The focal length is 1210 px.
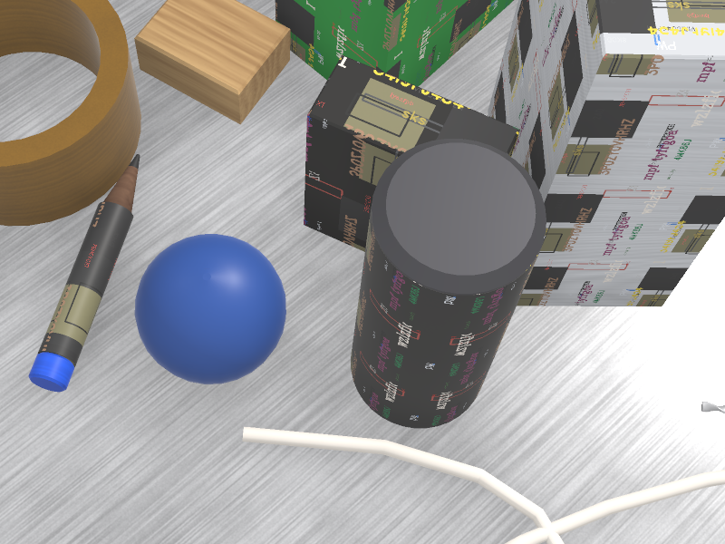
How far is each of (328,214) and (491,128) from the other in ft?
0.285

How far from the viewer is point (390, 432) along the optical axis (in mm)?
469

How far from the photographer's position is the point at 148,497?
45.3 cm

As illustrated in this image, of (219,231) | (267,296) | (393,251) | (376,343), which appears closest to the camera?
(393,251)

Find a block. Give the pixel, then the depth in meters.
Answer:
(214, 53), 0.510 meters

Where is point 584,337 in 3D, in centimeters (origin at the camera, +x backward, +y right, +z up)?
(-49.1, 9.0, -2.7)

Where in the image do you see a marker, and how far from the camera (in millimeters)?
(85, 286), 472 millimeters

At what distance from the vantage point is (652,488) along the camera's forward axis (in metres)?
0.461

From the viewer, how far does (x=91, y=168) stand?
0.483 meters

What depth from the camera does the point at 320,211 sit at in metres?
0.488

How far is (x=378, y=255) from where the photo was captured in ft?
1.194

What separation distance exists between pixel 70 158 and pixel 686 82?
0.780 feet

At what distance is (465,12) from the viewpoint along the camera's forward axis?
521 mm

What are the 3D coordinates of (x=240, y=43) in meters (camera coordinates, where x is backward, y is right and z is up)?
(-0.513, -0.052, 0.097)

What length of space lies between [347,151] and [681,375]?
0.544 ft

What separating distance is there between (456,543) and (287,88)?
0.212 meters

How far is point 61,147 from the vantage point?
1.509 feet

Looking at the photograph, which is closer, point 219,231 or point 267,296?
point 267,296

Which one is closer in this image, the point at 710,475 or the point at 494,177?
the point at 494,177
